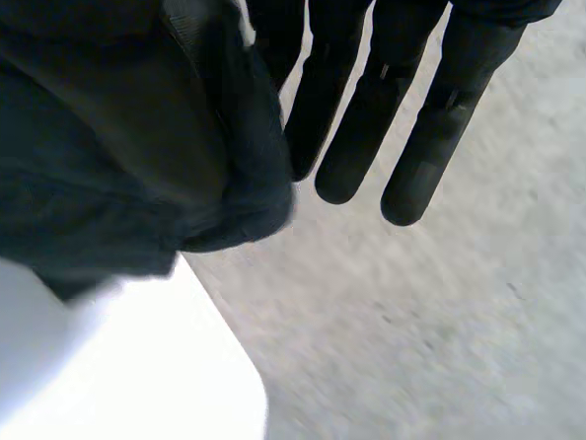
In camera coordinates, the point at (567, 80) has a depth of 504 millimetres.
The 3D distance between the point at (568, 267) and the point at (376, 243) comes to 270 millimetres.
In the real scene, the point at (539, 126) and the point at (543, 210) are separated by 113 millimetres, point to point.
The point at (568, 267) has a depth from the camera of 550 millimetres.
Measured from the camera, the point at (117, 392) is 298 millimetres away.
